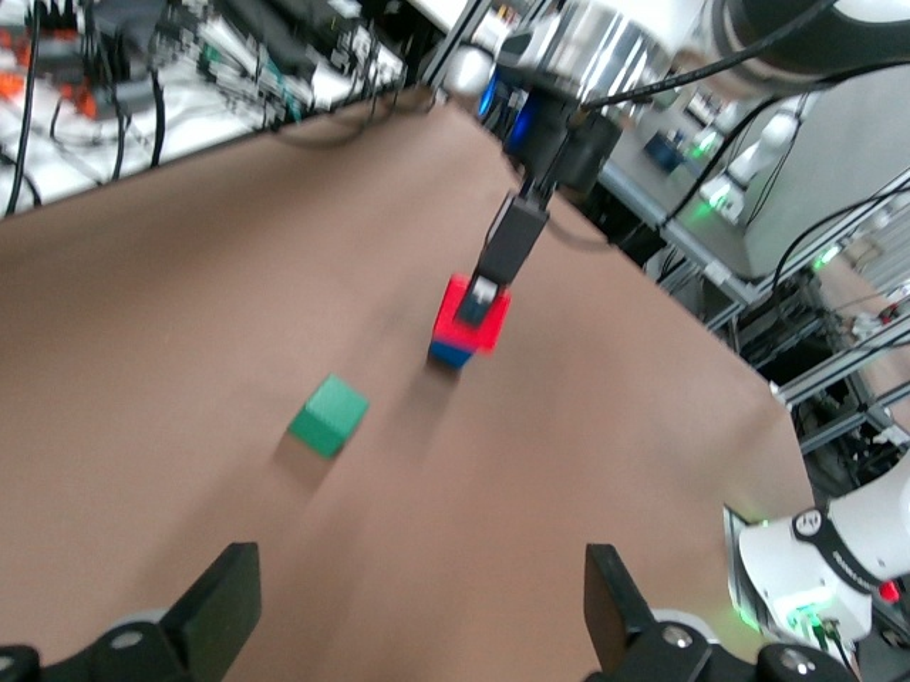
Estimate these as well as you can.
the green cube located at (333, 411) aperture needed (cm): 4.9
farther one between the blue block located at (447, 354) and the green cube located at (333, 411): blue block
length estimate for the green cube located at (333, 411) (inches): 2.7
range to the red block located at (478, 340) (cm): 53.0
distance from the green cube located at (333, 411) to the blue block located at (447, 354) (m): 0.217
